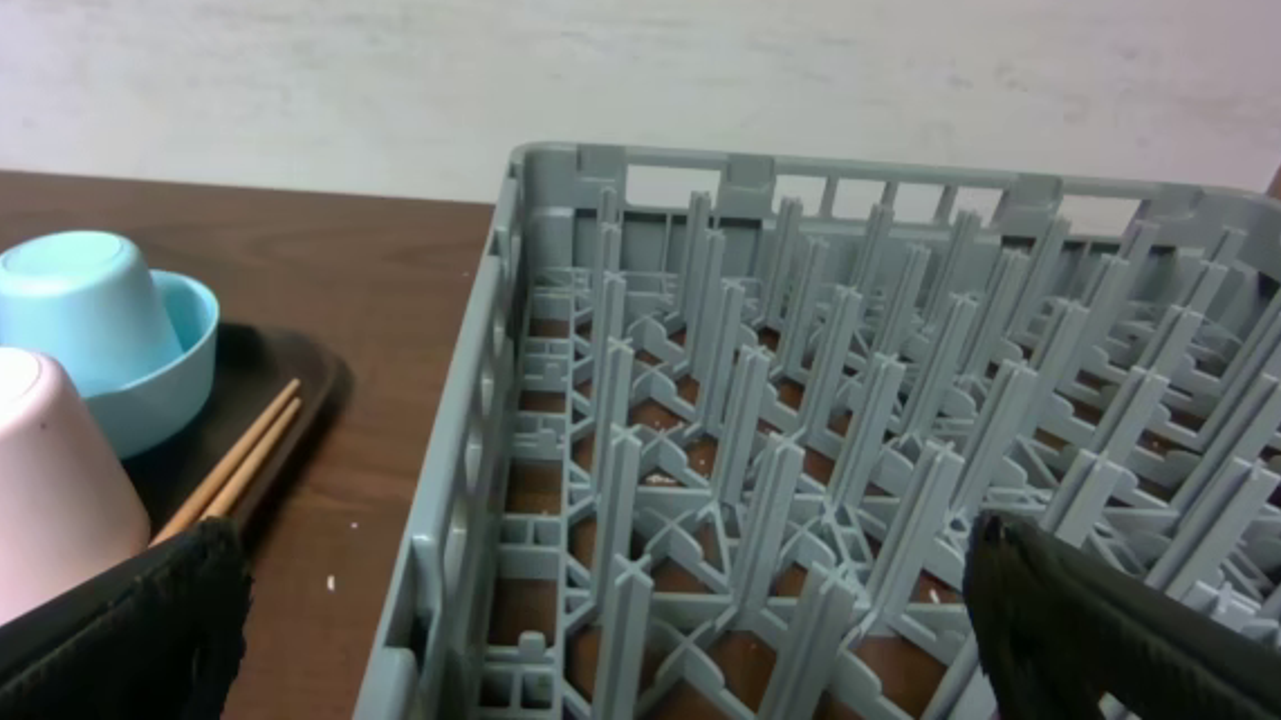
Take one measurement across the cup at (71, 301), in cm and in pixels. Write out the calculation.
Physical size ≈ 7.4 cm
Endpoints: (43, 237), (109, 389)
Size in the image = √((109 − 43)² + (389 − 237)²) = 166 px
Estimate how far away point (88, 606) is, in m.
0.069
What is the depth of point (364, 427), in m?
0.357
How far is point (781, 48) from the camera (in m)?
0.521
